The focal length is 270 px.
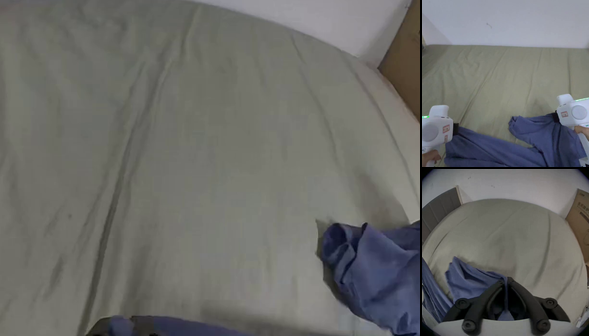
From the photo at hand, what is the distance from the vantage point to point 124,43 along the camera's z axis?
0.438 meters

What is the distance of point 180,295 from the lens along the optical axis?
0.640ft

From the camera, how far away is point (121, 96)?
331mm

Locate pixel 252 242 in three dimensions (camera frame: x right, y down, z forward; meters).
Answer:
(0.041, 0.066, 0.248)

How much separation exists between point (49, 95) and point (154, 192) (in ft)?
0.641

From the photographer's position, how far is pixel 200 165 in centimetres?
28.8

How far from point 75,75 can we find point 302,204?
1.093 feet

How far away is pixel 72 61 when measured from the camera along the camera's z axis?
36.3 cm

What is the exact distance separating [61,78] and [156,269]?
29.0 centimetres

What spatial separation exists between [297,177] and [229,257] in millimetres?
147

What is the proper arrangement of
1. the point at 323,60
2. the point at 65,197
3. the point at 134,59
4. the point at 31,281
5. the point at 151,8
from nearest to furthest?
the point at 31,281
the point at 65,197
the point at 134,59
the point at 151,8
the point at 323,60

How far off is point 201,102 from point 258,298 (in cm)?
25.1

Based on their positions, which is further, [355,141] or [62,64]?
[355,141]

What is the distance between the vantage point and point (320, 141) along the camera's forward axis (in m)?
0.403

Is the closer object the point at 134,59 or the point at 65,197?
the point at 65,197

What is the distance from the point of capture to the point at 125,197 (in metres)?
0.234

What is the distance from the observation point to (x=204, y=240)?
23.3 cm

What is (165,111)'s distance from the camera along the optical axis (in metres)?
0.331

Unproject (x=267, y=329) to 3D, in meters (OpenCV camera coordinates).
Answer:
(0.056, 0.127, 0.200)

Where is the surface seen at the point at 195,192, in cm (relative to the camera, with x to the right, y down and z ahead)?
(-1.4, 2.3, 26.4)

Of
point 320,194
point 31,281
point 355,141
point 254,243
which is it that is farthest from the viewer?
point 355,141

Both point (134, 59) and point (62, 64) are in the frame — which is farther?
point (134, 59)

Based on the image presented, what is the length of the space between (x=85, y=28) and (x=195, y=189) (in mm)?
410
